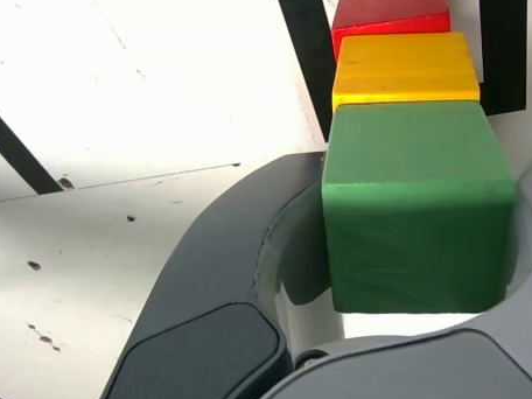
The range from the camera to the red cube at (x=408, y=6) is 15.7 cm.
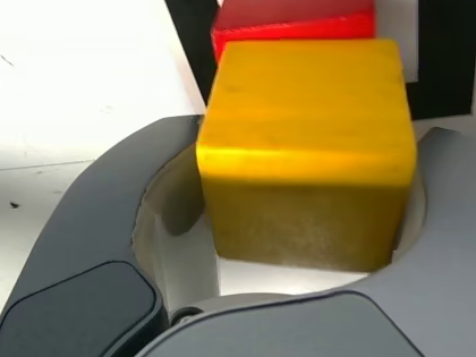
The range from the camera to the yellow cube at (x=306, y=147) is 8.1 cm.
